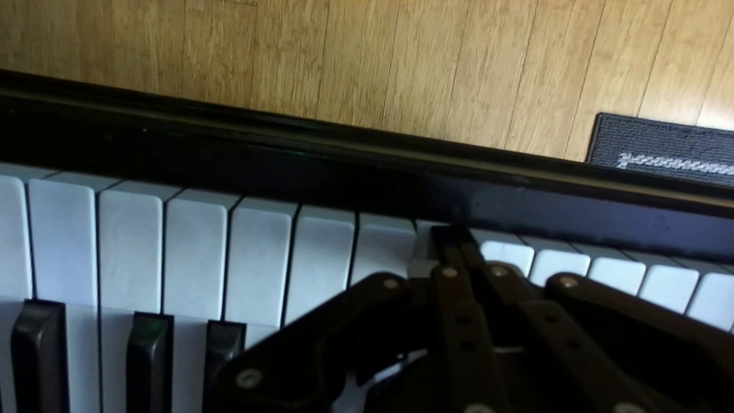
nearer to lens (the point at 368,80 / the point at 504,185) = The point at 504,185.
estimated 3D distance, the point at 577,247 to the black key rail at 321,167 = 10.9 cm.
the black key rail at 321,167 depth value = 16.4 cm.
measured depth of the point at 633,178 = 20.4 cm.
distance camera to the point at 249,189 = 16.6 cm.
